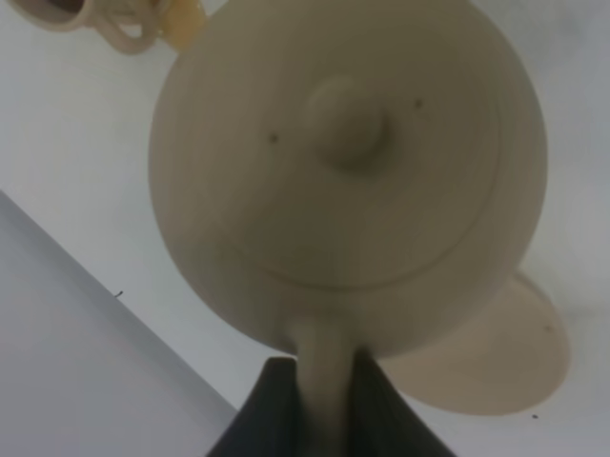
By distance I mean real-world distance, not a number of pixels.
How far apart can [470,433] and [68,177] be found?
0.262m

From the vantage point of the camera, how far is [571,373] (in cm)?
27.5

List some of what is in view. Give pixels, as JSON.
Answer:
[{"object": "squat beige-tan ceramic teapot", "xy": [349, 171]}]

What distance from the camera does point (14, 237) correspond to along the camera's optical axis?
1.173 ft

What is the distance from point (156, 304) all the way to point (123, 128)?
12.1 cm

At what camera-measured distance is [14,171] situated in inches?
13.34

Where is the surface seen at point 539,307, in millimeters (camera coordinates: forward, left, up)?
(248, -100, -34)

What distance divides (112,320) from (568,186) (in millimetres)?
277

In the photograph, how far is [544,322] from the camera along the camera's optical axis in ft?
0.823

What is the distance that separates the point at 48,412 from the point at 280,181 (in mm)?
308

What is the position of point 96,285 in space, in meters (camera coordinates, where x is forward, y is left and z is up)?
(0.368, 0.130, -0.037)

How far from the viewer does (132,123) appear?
28.8 centimetres

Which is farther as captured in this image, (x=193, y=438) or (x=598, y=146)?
(x=193, y=438)

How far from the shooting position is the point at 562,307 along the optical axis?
0.256m

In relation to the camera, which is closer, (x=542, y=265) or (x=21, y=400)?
(x=542, y=265)

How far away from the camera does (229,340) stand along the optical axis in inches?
13.88

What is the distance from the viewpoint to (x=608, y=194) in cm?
22.7

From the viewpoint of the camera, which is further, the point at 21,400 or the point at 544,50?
the point at 21,400
